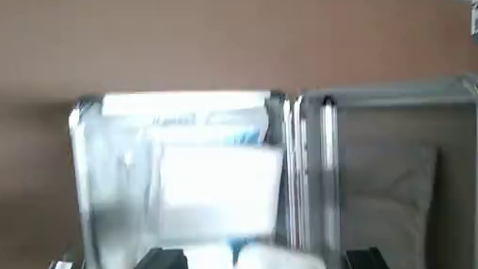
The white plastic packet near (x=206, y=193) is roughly 9.9 cm across.
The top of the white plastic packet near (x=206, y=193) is 11.1 cm above the table.
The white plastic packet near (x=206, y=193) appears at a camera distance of 29.5 cm.
